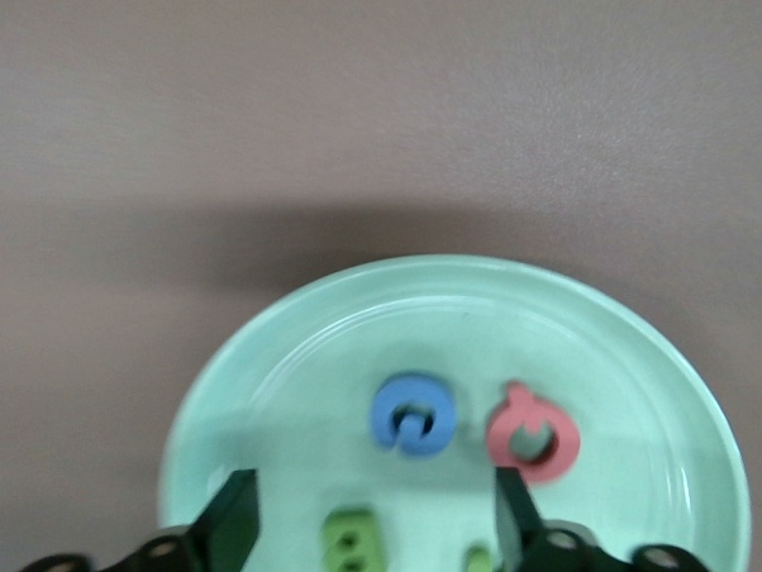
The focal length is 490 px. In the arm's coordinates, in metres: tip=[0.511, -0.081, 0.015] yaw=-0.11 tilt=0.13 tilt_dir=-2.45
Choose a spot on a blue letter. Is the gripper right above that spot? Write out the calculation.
Blue letter: at (409, 414)
Where the gripper would land: (384, 450)
Offset right in the picture ≈ 0.010 m
Offset up in the picture ≈ 0.015 m
Picture right, in the arm's axes = (cos(yaw), sin(yaw)) = (cos(-0.11), sin(-0.11)) = (0.994, -0.110)
Picture up, in the arm's axes = (-sin(yaw), cos(yaw)) = (0.110, 0.994)
Move = offset right · picture right + offset up · picture up = 0.010 · (0.994, -0.110) + 0.015 · (0.110, 0.994) = (0.012, 0.014) m
New position = tip + move = (0.511, -0.081) + (0.012, 0.014) = (0.523, -0.067) m
Length of the move = √(0.012² + 0.014²) = 0.018 m
Lined up (within 0.02 m)? 0.018 < 0.02, so yes
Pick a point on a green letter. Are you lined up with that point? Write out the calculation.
Green letter: at (352, 546)
Where the gripper would land: (384, 450)
Offset right in the picture ≈ -0.012 m
Offset up in the picture ≈ -0.038 m
Picture right, in the arm's axes = (cos(yaw), sin(yaw)) = (cos(-0.11), sin(-0.11)) = (0.994, -0.110)
Picture up, in the arm's axes = (-sin(yaw), cos(yaw)) = (0.110, 0.994)
Move = offset right · picture right + offset up · picture up = -0.012 · (0.994, -0.110) + (-0.038) · (0.110, 0.994) = (-0.016, -0.036) m
New position = tip + move = (0.511, -0.081) + (-0.016, -0.036) = (0.495, -0.117) m
Length of the move = √((-0.016)² + (-0.036)²) = 0.039 m
Lined up (within 0.02 m)? 0.039 ≥ 0.02, so no
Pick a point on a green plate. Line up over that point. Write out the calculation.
Green plate: at (455, 317)
Where the gripper would land: (384, 450)
Offset right in the picture ≈ 0.026 m
Offset up in the picture ≈ 0.053 m
Picture right, in the arm's axes = (cos(yaw), sin(yaw)) = (cos(-0.11), sin(-0.11)) = (0.994, -0.110)
Picture up, in the arm's axes = (-sin(yaw), cos(yaw)) = (0.110, 0.994)
Move = offset right · picture right + offset up · picture up = 0.026 · (0.994, -0.110) + 0.053 · (0.110, 0.994) = (0.032, 0.050) m
New position = tip + move = (0.511, -0.081) + (0.032, 0.050) = (0.543, -0.031) m
Length of the move = √(0.032² + 0.050²) = 0.059 m
Lined up to begin with (within 0.02 m)? 0.059 ≥ 0.02, so no
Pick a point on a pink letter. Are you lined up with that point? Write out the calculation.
Pink letter: at (536, 433)
Where the gripper would land: (384, 450)
Offset right in the picture ≈ 0.056 m
Offset up in the picture ≈ 0.010 m
Picture right, in the arm's axes = (cos(yaw), sin(yaw)) = (cos(-0.11), sin(-0.11)) = (0.994, -0.110)
Picture up, in the arm's axes = (-sin(yaw), cos(yaw)) = (0.110, 0.994)
Move = offset right · picture right + offset up · picture up = 0.056 · (0.994, -0.110) + 0.010 · (0.110, 0.994) = (0.057, 0.004) m
New position = tip + move = (0.511, -0.081) + (0.057, 0.004) = (0.568, -0.077) m
Length of the move = √(0.057² + 0.004²) = 0.057 m
Lined up (within 0.02 m)? 0.057 ≥ 0.02, so no
